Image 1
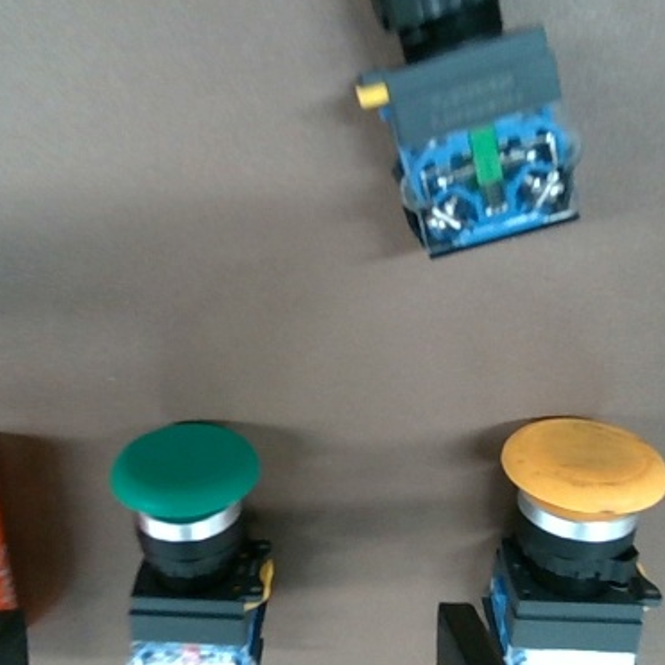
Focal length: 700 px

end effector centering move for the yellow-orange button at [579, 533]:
Right: 0.083 m, up: 0.020 m
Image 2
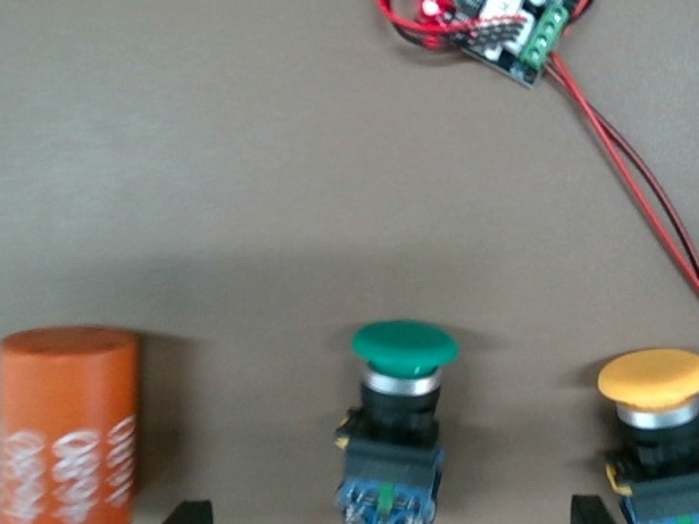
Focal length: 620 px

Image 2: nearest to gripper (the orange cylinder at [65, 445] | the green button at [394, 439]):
The green button
